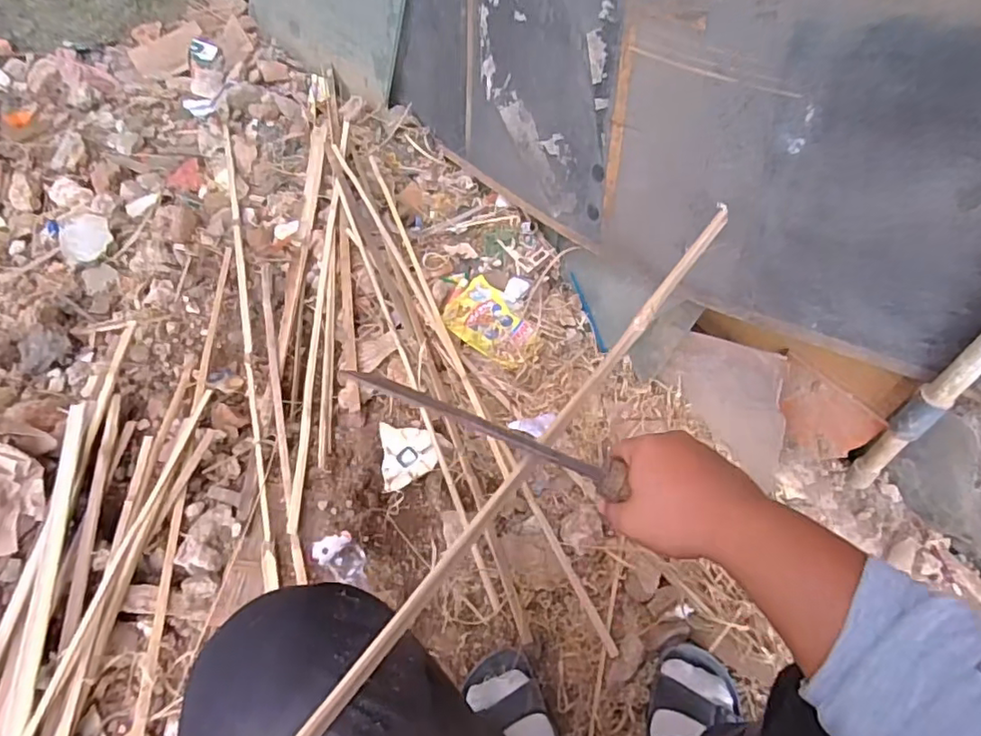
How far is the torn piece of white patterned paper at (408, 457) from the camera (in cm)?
88.2
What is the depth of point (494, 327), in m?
0.974
